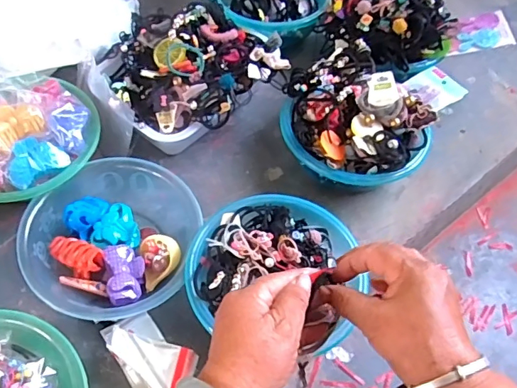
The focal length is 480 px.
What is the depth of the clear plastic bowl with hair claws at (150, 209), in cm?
67.0
